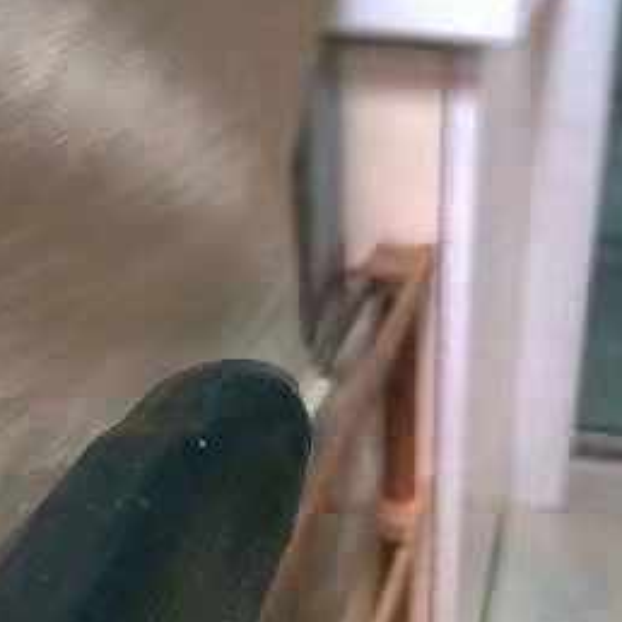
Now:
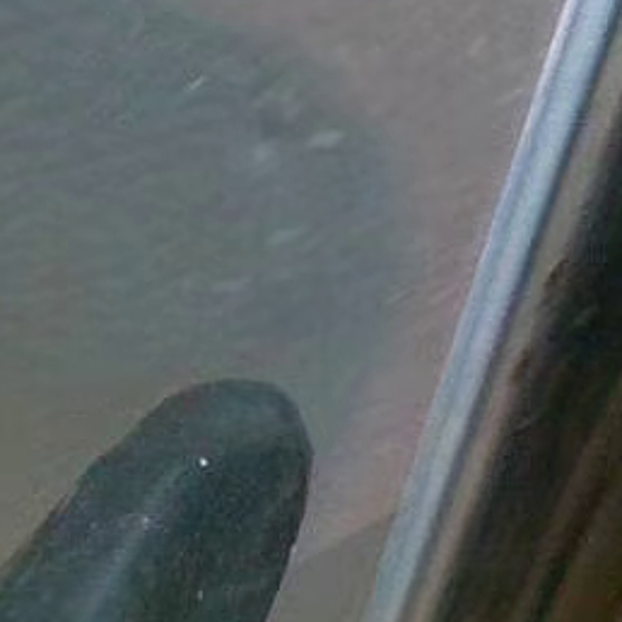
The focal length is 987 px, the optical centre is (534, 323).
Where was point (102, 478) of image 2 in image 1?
on the gripper
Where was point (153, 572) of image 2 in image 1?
on the gripper
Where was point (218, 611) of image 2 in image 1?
on the gripper
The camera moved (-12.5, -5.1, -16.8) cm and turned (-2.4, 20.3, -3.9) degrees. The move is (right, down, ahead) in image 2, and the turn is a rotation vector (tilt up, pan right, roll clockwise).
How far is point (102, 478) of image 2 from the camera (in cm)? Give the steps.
Match in image 1: it moves with the camera, so can't triangulate
Estimated depth ≈ 7.4 cm
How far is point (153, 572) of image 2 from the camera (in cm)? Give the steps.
Match in image 1: it moves with the camera, so can't triangulate
Estimated depth ≈ 6.7 cm
